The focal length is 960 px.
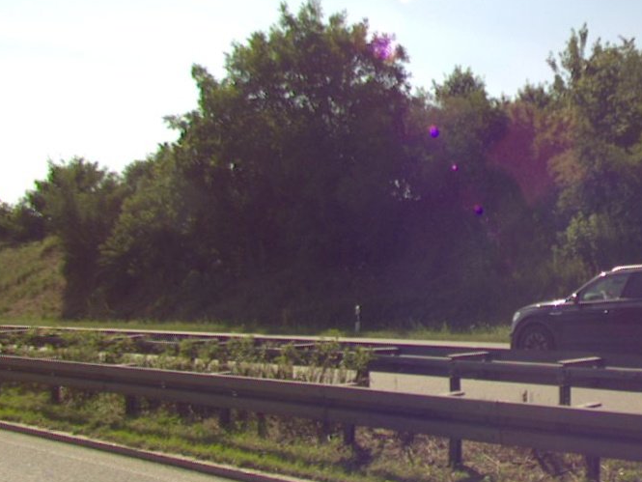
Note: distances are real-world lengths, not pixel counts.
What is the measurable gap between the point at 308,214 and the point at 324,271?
2.90 meters

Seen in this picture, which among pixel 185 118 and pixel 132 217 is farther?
pixel 132 217

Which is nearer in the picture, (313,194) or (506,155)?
(506,155)

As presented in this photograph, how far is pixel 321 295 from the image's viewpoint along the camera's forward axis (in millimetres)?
41516

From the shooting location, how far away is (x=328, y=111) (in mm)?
46324

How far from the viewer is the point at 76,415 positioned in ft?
38.5

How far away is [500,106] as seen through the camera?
139 ft

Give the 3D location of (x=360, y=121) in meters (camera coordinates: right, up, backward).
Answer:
(1.87, 5.20, -43.82)

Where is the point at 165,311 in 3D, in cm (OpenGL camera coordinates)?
(-738, -341, -4995)

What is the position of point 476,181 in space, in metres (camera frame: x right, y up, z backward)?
(6.28, 2.38, -38.66)

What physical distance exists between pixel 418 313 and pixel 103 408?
2347 cm

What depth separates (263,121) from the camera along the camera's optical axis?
4568cm

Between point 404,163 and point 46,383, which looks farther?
point 404,163

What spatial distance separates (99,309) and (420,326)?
27.5m

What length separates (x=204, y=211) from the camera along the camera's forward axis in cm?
5040

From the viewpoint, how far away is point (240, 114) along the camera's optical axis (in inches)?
1818

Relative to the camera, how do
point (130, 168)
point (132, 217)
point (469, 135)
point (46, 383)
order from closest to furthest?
point (46, 383) < point (469, 135) < point (132, 217) < point (130, 168)

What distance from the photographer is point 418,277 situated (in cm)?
3729

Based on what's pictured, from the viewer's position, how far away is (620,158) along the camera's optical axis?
2815cm

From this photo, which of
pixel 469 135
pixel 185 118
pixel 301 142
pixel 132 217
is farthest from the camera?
pixel 132 217

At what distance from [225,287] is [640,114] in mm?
24220

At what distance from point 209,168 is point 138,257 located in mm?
6880

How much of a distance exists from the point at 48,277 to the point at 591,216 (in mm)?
45283
